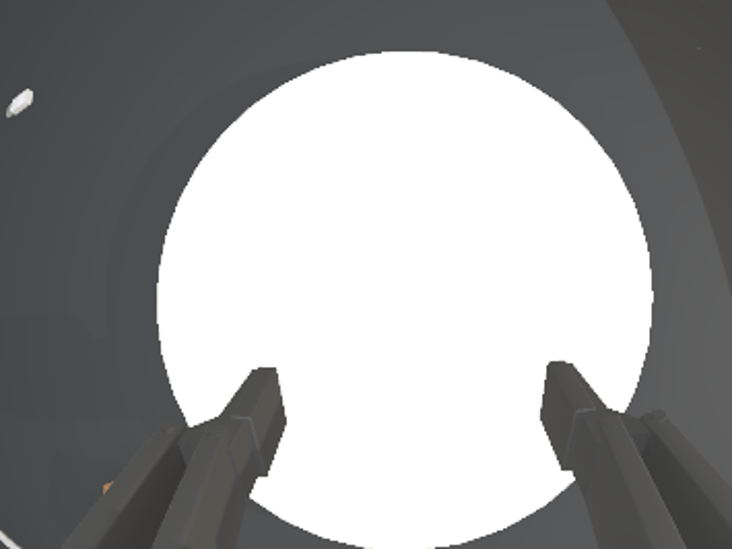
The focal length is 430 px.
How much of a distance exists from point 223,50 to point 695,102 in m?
1.066

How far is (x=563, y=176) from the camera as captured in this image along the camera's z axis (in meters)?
0.174

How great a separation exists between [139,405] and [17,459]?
0.567 feet

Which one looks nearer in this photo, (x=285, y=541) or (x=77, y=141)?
(x=285, y=541)

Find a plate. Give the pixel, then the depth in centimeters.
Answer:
(405, 292), 19.6 centimeters

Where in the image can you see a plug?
(19, 104)

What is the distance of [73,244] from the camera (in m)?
0.257

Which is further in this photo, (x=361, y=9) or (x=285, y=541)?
(x=361, y=9)

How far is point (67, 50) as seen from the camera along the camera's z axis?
0.991 feet

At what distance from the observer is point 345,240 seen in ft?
0.676

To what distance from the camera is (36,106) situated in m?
0.300

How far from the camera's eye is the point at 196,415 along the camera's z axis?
192 millimetres

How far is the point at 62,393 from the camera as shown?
245 mm

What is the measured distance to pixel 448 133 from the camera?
19.6 centimetres

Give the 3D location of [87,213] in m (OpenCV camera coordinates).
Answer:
(-0.196, -0.040, 0.257)

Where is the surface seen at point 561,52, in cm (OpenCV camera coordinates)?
(10.5, -12.2, 19.8)

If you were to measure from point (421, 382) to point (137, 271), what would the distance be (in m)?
0.179

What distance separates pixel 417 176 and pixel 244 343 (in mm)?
118
